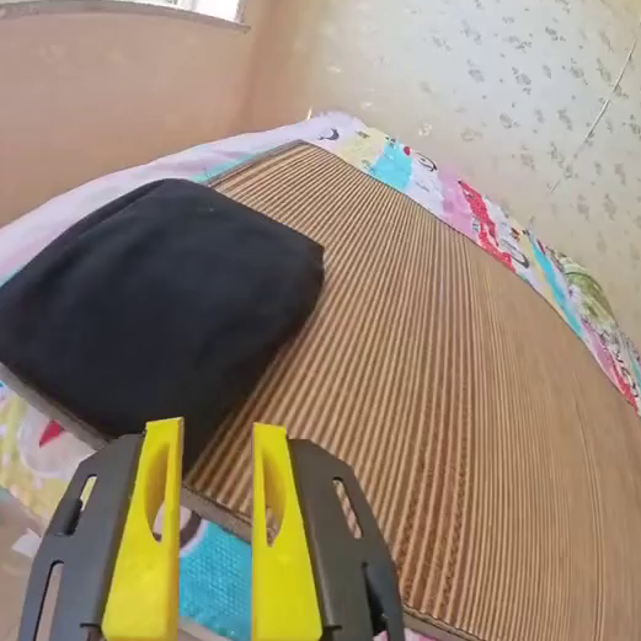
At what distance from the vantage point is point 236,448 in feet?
0.576

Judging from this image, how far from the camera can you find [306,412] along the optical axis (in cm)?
21.2

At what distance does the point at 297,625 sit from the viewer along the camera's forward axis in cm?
5.0

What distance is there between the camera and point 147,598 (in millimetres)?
47

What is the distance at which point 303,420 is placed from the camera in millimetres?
207

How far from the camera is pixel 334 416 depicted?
21.9 cm

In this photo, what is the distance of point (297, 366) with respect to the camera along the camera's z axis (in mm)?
236

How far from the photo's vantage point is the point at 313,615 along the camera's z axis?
5.3cm

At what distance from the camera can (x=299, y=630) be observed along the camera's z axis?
49 millimetres
